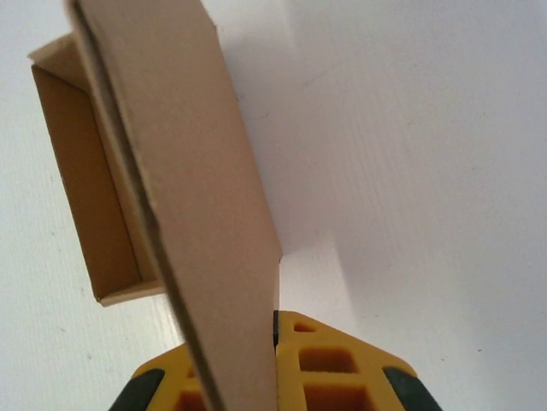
**Which one is closer to the lens, the surface at (19,188) or the surface at (320,115), in this image?**
surface at (320,115)

**Compute the depth of the surface at (520,278) in camera coordinates. (in inches) Round it.**
7

**Can you tell how far the surface at (327,61) is from the camera? (in inches) Round it.**
8

**Not the pixel distance, the real one: how far is the surface at (110,237) from the surface at (19,188)? (in inches) Round it.**
4

**what's the real distance the surface at (463,20) to the surface at (327,61)
(in inches) Round it.**
3

